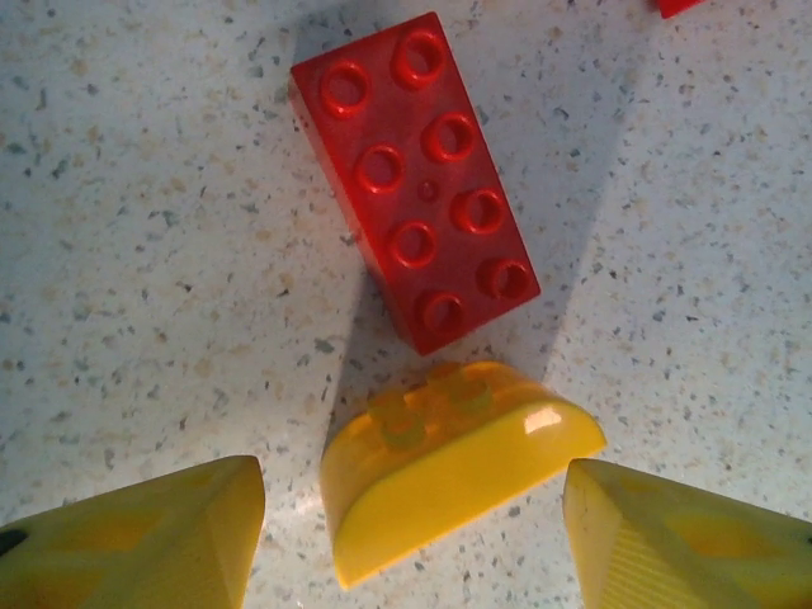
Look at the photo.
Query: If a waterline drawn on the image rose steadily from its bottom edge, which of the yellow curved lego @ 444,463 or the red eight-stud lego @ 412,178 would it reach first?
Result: The yellow curved lego
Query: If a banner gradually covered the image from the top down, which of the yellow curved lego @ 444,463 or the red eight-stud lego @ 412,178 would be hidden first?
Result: The red eight-stud lego
